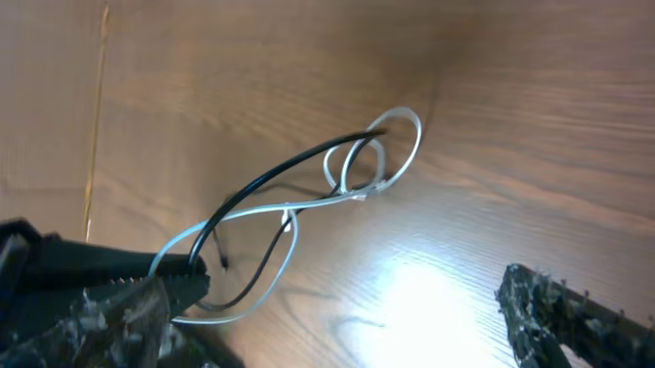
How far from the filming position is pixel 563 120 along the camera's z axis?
0.974 ft

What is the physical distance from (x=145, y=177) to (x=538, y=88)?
0.729 m

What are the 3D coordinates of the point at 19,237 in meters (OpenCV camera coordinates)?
(-0.163, 0.030, 0.177)

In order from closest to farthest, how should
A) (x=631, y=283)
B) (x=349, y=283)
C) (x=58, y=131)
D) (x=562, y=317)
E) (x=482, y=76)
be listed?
(x=562, y=317) → (x=631, y=283) → (x=482, y=76) → (x=349, y=283) → (x=58, y=131)

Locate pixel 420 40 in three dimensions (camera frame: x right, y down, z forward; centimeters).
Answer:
(10.7, -15.9, 37.0)

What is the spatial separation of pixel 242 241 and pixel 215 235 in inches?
2.74

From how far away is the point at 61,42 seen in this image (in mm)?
768

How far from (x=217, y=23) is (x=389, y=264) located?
0.488 meters

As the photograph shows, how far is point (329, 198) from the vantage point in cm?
43.7

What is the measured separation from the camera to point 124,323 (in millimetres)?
77

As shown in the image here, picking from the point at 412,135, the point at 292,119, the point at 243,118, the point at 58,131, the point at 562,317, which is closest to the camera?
the point at 562,317

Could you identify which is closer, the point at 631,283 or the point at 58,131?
the point at 631,283

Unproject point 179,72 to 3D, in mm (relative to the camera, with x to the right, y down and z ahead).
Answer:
(-280, -214, 640)

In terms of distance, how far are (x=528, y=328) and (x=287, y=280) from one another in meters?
0.439

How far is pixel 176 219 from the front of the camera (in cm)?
65.9

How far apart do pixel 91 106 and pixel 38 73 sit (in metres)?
0.124

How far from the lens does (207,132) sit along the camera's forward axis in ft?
1.948

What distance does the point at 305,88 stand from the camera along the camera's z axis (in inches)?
18.24

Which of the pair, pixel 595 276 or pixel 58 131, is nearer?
pixel 595 276

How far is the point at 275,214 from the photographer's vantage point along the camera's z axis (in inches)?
19.80

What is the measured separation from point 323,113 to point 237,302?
0.347 meters

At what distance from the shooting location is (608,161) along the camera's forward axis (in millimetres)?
279

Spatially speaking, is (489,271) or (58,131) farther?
(58,131)
